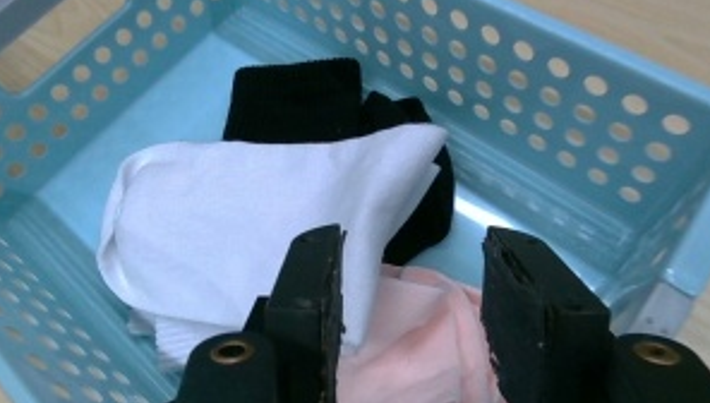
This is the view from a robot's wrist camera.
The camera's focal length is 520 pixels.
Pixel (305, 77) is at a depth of 27.5cm.
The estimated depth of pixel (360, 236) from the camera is 18.6cm.
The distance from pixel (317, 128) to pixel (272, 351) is 19.7cm.
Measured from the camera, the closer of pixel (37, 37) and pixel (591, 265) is pixel (591, 265).
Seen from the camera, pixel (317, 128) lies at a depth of 25.8cm.
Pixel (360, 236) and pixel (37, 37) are 30.6cm apart.
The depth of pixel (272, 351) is 6.9cm.
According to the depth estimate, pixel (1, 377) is 15.8cm from the camera.
